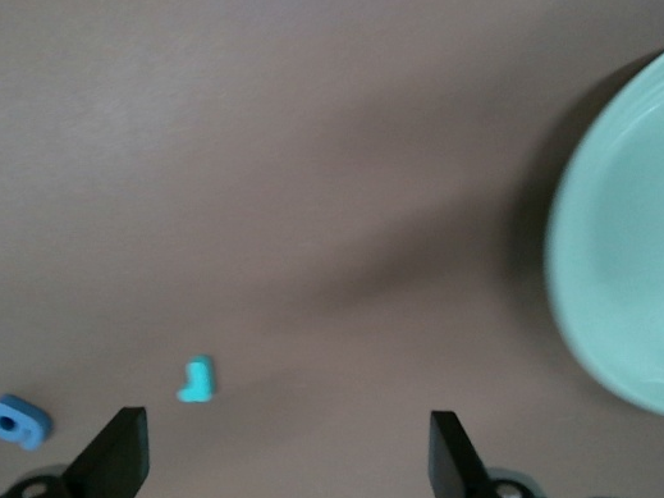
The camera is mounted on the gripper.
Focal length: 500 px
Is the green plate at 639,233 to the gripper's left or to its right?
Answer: Right
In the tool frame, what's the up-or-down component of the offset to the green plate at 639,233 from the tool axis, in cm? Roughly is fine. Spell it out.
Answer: Up by five centimetres
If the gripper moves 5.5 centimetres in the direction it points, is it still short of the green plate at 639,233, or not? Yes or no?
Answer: Yes
